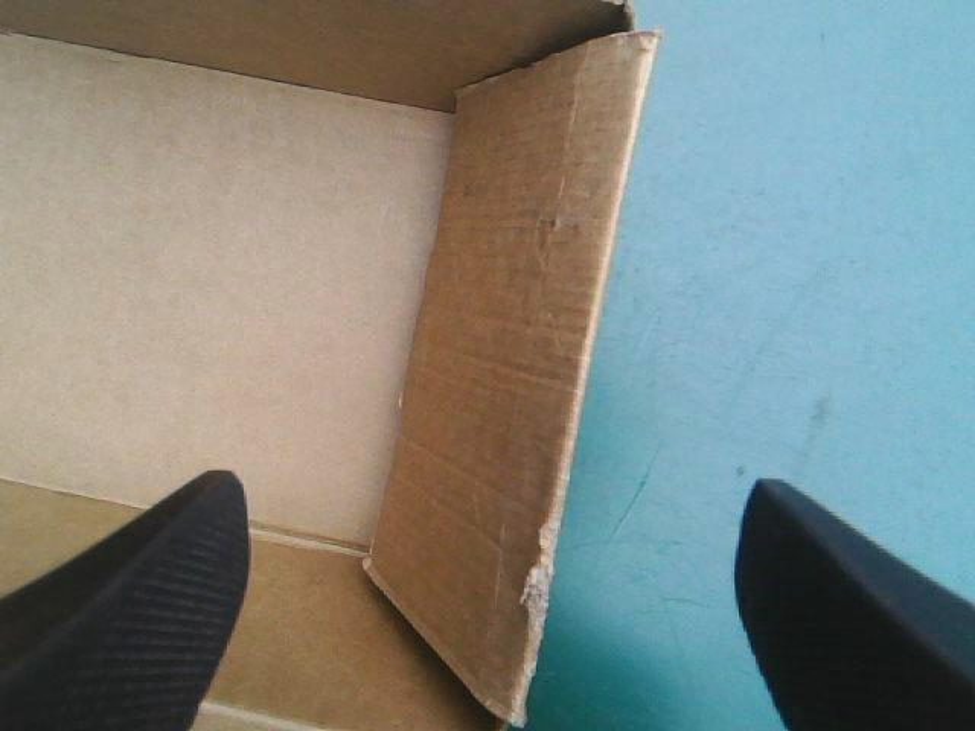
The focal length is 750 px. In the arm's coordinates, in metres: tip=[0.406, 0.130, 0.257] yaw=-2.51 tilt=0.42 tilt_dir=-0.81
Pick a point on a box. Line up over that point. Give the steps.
Box: at (306, 229)
Spot straight below the gripper: (505, 467)
Gap right in the image ≈ -0.083 m
Gap up in the image ≈ 0.082 m
Image right, in the arm's axes = (cos(yaw), sin(yaw)) = (cos(-2.51), sin(-2.51)) = (-0.807, -0.590)
Image up, in the arm's axes = (-sin(yaw), cos(yaw)) = (0.590, -0.807)
Move = gap right × image right + gap up × image up = -0.083 × (-0.807, -0.590) + 0.082 × (0.590, -0.807) = (0.115, -0.017) m
Target = tip + move = (0.406, 0.130) + (0.115, -0.017) = (0.521, 0.113) m
Distance to move = √(0.115² + (-0.017)²) = 0.116 m
Already lined up (within 0.02 m)? 0.116 ≥ 0.02, so no
